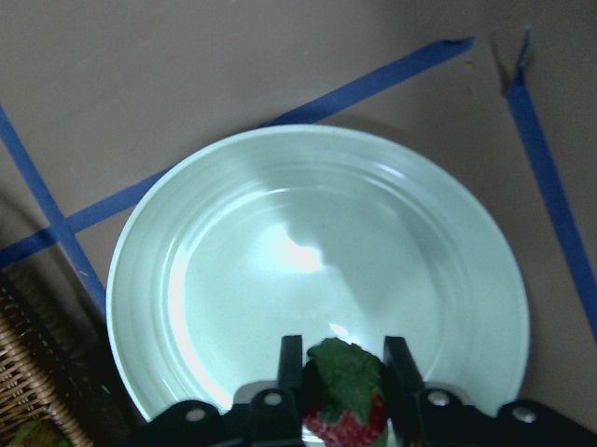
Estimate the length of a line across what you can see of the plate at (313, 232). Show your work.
Physical size ~ 18.5 cm
Edges: (109, 273), (517, 267)
Size in pixels = sqrt((517 - 109)**2 + (273 - 267)**2) = 408 px
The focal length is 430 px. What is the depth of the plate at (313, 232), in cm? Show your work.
Distance from the camera = focal length * physical size / size in pixels = 430 * 18.5 / 408 = 19.5 cm
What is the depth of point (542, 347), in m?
0.219
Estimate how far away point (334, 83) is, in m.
0.202
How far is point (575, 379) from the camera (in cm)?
22.1
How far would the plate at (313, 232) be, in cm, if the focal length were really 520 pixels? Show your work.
Distance from the camera = focal length * physical size / size in pixels = 520 * 18.5 / 408 = 23.6 cm
